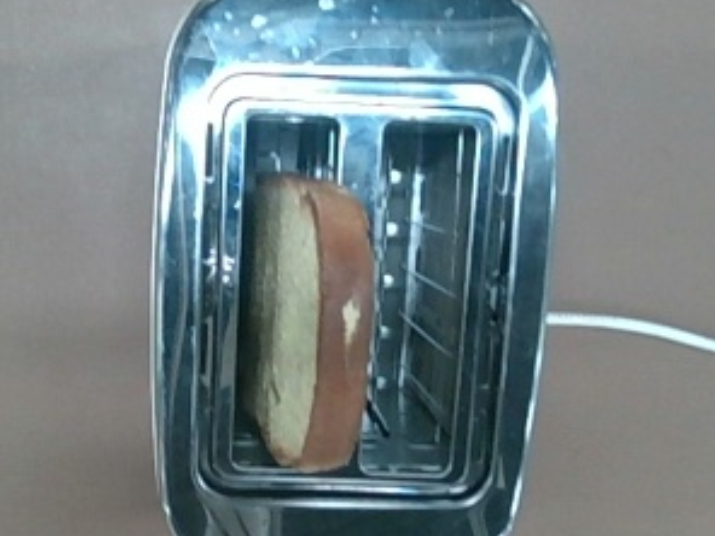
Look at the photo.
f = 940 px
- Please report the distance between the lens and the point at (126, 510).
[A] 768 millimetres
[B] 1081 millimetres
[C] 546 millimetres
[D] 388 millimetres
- [C]
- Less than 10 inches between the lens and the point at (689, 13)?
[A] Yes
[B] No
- [B]
